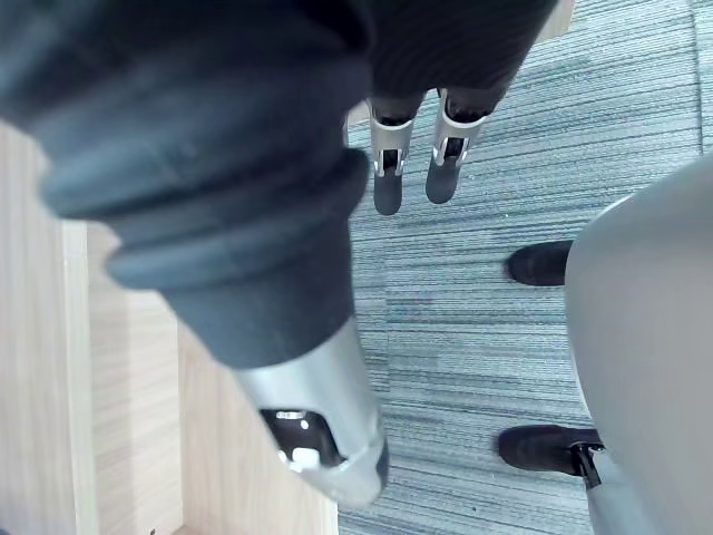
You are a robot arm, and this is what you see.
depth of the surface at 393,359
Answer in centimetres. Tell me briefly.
64.6 cm.
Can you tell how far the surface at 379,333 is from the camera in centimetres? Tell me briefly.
It's roughly 65.8 cm from the lens.
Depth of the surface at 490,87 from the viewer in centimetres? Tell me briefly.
Looks like 9.5 cm.
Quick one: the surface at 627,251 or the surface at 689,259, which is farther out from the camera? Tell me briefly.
Probably the surface at 627,251.
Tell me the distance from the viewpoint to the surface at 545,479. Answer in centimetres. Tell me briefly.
The surface at 545,479 sits about 54.5 cm away.
